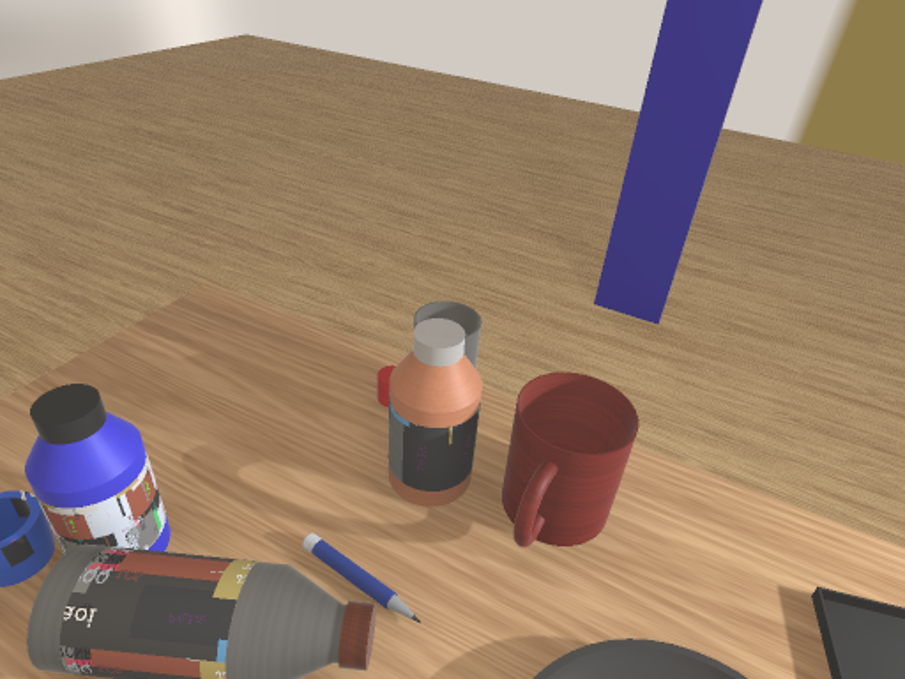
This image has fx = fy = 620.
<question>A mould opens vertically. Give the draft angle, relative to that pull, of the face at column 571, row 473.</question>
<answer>Roughly 0 degrees.</answer>
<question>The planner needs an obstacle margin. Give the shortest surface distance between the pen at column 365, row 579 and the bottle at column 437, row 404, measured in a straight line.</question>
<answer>Roughly 0.058 meters.</answer>
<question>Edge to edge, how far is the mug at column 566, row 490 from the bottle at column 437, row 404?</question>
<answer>Roughly 0.022 meters.</answer>
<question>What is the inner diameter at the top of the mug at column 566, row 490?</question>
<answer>Roughly 0.070 meters.</answer>
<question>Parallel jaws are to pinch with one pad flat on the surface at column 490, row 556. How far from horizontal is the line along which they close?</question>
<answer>Roughly 90 degrees.</answer>
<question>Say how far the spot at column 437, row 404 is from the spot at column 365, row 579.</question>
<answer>Roughly 0.106 meters.</answer>
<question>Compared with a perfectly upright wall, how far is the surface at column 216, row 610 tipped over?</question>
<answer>Roughly 69 degrees.</answer>
